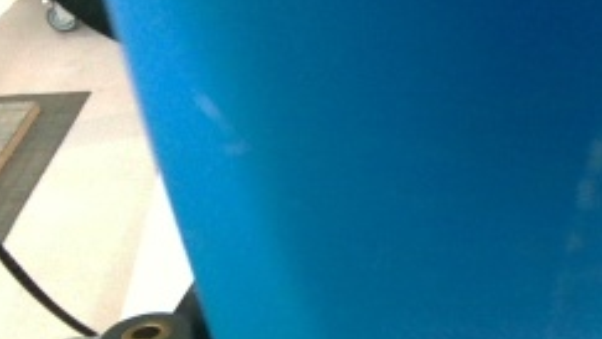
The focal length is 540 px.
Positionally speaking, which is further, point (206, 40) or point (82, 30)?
point (82, 30)

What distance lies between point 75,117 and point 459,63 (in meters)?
1.740

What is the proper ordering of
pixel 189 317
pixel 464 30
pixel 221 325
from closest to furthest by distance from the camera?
pixel 464 30 → pixel 221 325 → pixel 189 317

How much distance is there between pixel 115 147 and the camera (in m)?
1.512

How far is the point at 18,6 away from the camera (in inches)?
90.49

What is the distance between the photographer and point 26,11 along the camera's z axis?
2.252 m

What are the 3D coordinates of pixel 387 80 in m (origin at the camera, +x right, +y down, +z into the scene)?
(0.006, -0.006, 0.038)

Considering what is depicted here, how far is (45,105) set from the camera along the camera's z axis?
1.715 meters

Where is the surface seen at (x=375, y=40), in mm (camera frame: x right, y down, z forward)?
(5, -9, 37)

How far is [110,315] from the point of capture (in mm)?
1085

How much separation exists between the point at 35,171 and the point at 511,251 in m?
1.582

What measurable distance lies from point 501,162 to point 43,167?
1.593 metres

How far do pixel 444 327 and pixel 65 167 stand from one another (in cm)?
154.9

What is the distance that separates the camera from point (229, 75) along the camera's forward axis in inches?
1.61

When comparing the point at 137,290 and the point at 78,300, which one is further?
the point at 78,300

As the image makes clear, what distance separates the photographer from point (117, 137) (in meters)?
1.550

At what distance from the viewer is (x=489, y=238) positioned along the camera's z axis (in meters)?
0.044

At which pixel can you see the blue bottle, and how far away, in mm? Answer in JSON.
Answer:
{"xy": [484, 196], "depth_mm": 42}
